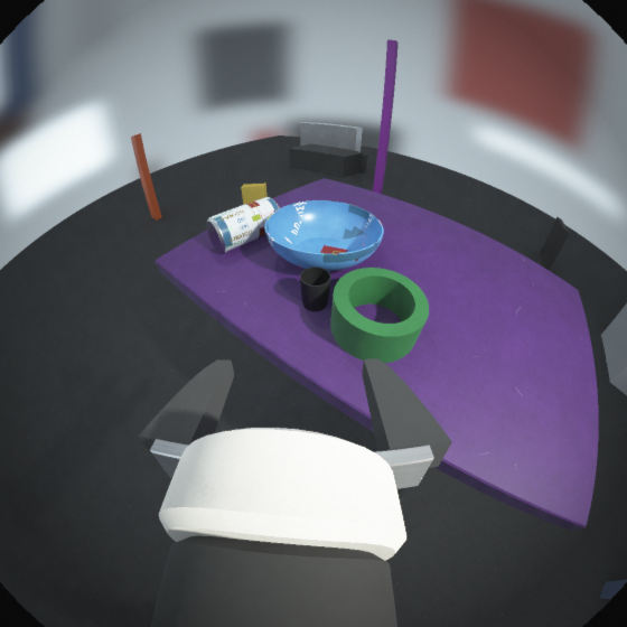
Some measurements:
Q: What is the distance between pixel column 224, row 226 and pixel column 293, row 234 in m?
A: 0.119
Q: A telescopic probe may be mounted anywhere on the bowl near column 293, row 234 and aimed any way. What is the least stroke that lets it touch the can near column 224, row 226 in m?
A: 0.013
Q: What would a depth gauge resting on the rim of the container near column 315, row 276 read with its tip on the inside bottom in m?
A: 0.042
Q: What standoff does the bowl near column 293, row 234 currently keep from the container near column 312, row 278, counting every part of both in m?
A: 0.007
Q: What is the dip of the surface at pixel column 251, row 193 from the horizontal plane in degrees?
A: 89
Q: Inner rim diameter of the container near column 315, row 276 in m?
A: 0.034
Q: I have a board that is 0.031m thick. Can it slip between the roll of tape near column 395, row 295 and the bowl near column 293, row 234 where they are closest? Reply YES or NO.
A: NO.
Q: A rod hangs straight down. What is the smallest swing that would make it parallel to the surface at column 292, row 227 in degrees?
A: 42
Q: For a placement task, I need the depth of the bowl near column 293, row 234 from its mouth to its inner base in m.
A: 0.055
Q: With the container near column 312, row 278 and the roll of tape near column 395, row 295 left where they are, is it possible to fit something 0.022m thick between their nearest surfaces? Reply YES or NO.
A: NO.
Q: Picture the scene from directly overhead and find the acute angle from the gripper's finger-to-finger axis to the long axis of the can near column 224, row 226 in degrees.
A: 41
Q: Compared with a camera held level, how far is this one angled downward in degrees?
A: 47
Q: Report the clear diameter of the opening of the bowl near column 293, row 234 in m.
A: 0.173
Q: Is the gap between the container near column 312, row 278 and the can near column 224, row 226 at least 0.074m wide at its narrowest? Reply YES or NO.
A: YES.
